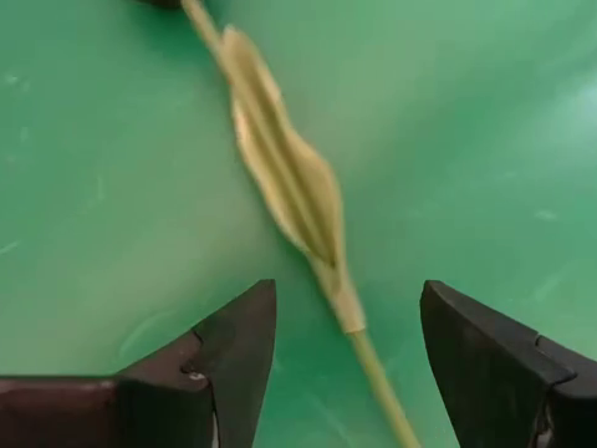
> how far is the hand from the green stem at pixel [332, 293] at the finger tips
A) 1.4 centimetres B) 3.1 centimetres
B) 3.1 centimetres
